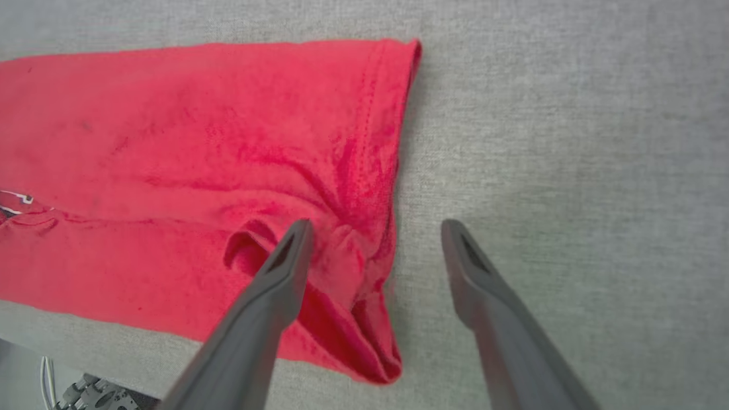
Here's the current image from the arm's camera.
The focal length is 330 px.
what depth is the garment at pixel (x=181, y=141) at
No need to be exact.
16 cm

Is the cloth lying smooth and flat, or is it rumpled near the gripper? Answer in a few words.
Rumpled near the gripper

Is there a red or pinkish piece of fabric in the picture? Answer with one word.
Yes

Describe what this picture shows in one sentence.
A pinkish-red piece of fabric lies partly rumpled on a grey surface, with two dark gripper fingers reaching in from the bottom of the view.

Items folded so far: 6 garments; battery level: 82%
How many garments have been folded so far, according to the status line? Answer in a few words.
6 garments

